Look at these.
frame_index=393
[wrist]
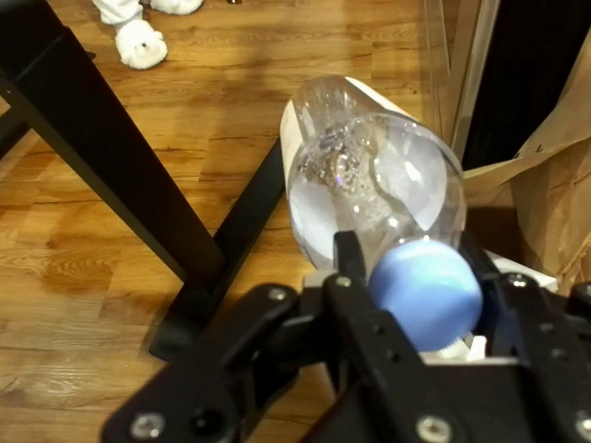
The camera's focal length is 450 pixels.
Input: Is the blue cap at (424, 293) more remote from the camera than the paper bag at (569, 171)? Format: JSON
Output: {"estimate": false}
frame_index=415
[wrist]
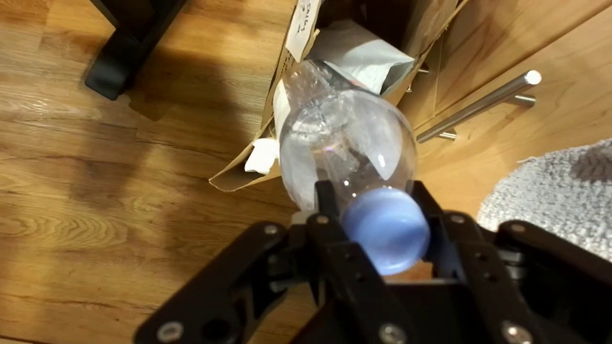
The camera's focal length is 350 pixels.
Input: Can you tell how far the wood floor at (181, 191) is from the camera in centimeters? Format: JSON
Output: {"estimate_cm": 83.8}
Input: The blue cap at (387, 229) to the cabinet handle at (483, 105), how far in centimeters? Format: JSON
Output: {"estimate_cm": 21.7}
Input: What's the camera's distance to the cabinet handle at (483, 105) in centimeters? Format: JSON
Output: {"estimate_cm": 29.8}
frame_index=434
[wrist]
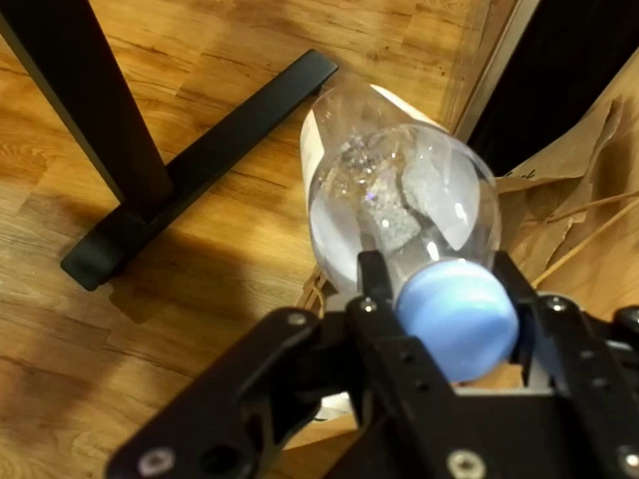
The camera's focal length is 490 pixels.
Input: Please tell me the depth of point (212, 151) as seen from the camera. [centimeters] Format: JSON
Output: {"estimate_cm": 93.5}
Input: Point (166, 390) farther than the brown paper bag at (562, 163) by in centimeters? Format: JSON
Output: {"estimate_cm": 42.1}
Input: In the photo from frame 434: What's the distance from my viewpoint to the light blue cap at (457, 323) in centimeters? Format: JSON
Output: {"estimate_cm": 13.2}
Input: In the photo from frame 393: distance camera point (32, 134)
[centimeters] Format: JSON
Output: {"estimate_cm": 134.5}
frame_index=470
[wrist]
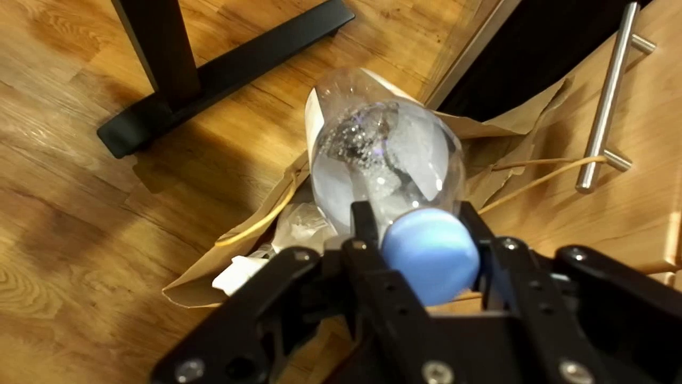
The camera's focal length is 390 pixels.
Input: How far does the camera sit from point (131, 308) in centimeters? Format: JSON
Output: {"estimate_cm": 76.5}
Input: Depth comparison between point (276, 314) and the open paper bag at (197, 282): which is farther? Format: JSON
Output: {"estimate": "open paper bag at (197, 282)"}
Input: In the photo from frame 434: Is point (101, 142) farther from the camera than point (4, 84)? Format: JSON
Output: {"estimate": false}
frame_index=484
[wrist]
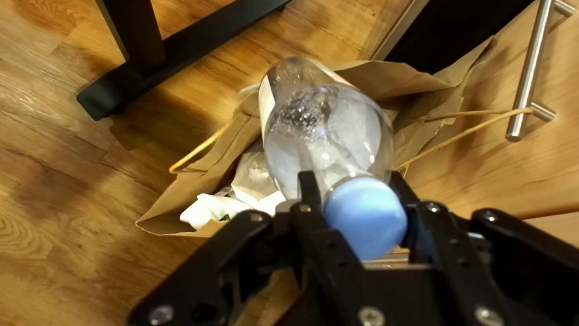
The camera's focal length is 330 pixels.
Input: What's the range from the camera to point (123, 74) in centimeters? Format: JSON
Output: {"estimate_cm": 78.1}
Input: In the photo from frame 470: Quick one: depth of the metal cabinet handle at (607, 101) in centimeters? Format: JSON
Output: {"estimate_cm": 29.6}
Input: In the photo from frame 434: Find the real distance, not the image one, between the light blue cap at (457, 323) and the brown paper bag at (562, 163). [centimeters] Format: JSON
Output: {"estimate_cm": 34.3}
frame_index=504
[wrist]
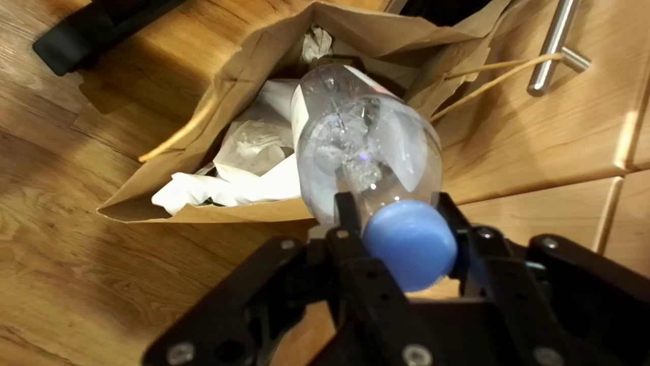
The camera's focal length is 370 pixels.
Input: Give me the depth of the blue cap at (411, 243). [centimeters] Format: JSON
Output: {"estimate_cm": 13.5}
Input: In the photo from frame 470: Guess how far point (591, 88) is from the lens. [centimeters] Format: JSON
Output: {"estimate_cm": 39.9}
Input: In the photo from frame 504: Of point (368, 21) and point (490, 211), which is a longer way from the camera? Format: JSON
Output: {"estimate": "point (368, 21)"}
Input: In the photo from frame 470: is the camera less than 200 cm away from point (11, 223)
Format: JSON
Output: {"estimate": true}
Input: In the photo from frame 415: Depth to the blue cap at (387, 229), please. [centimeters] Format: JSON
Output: {"estimate_cm": 13.4}
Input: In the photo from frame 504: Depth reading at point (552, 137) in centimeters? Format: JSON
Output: {"estimate_cm": 23.8}
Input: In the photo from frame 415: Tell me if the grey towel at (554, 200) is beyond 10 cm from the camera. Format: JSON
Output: {"estimate": true}
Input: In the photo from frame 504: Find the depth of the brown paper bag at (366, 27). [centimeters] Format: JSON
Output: {"estimate_cm": 32.1}
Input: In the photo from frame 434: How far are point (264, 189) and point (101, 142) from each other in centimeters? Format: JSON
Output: {"estimate_cm": 39.4}
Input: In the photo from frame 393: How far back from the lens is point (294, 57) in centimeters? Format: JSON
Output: {"estimate_cm": 134.6}
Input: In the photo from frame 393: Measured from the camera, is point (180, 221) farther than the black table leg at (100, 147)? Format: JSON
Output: {"estimate": true}
